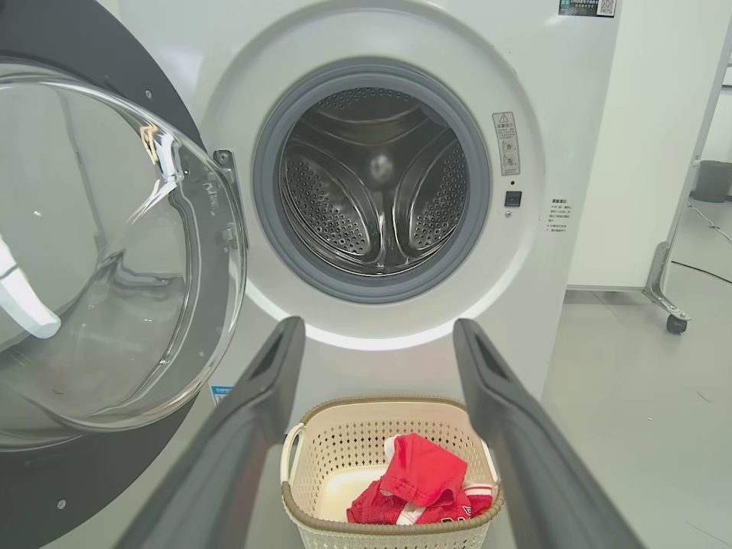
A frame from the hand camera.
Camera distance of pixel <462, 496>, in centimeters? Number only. 50
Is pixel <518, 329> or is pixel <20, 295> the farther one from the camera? pixel <518, 329>
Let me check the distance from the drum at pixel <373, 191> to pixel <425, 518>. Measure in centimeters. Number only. 49
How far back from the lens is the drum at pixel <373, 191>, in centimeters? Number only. 63
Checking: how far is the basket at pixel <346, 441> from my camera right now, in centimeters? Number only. 64
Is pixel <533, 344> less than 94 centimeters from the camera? Yes
